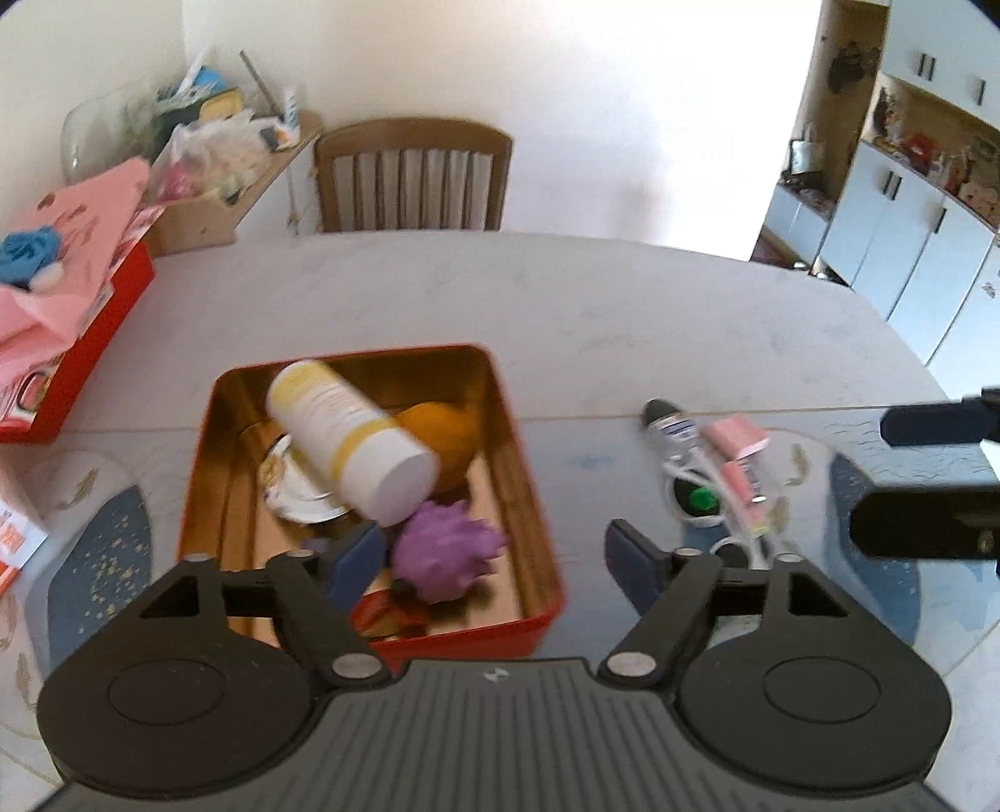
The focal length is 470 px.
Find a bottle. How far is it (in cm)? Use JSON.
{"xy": [355, 446], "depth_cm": 21.3}
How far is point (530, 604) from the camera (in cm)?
23.8
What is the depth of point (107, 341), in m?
0.368
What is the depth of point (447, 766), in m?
0.040
